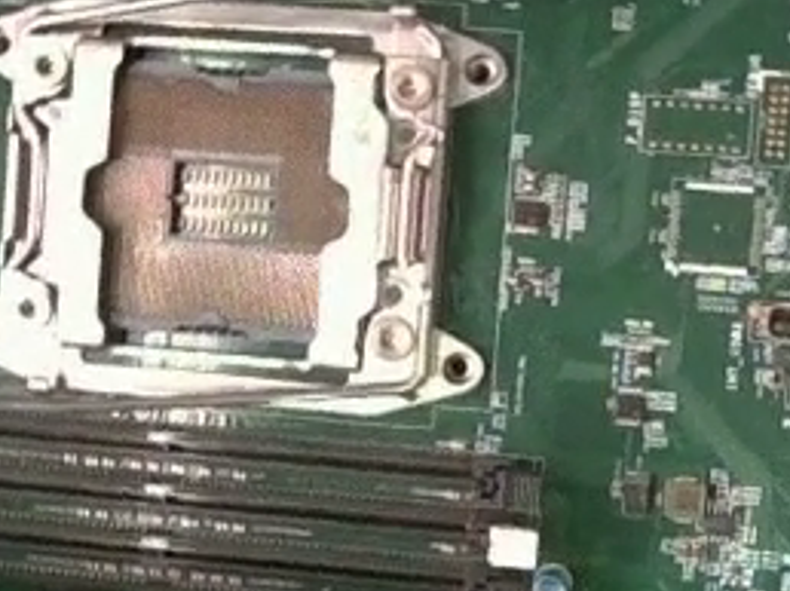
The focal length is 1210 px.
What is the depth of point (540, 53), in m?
0.226
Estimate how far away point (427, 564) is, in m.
0.225
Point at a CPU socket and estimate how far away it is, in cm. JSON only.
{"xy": [225, 197], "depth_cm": 23.0}
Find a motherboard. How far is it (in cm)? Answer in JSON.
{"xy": [120, 283], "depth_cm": 23.1}
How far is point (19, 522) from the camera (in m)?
0.235
